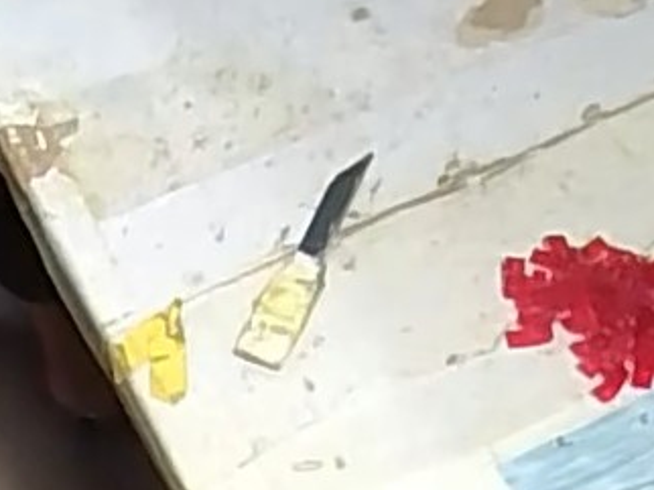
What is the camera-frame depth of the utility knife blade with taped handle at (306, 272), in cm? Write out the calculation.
Opposite edges: (366, 154), (268, 370)
Physical size parallel to the image plane ≈ 6.9 cm
Size in the image = √((366 - 268)² + (370 - 154)²) = 237 px
Focal length ≈ 1220 px
Distance from the camera = focal length · physical size / size in the image = 1220 · 6.9 / 237 = 35.5 cm
